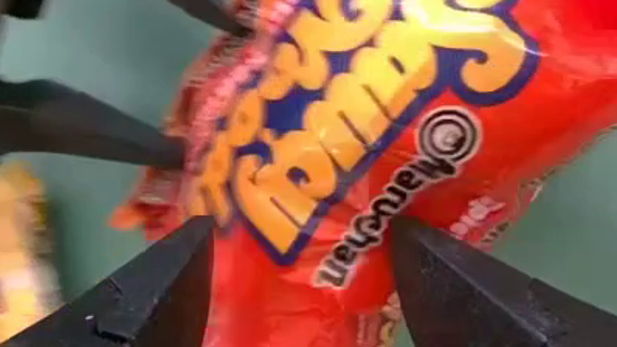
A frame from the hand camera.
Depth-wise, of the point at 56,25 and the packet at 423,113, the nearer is the packet at 423,113.
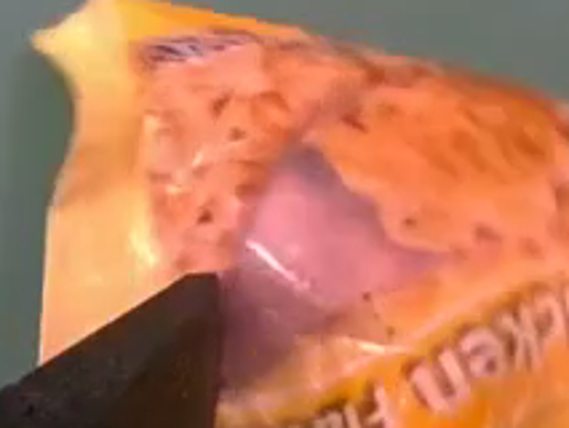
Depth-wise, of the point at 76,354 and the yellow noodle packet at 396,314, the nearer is the point at 76,354.
